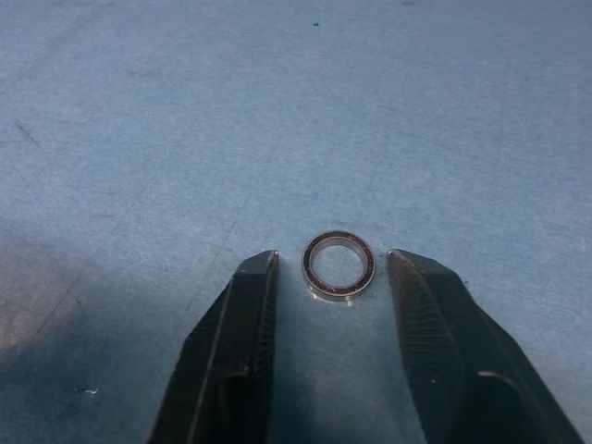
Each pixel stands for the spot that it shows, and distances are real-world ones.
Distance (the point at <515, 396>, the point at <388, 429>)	3 cm
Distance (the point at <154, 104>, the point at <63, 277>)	8 cm
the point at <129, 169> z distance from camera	13 cm
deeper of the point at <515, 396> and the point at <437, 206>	The point at <437, 206>
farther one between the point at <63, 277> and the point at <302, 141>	The point at <302, 141>
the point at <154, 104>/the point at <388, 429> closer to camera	The point at <388, 429>
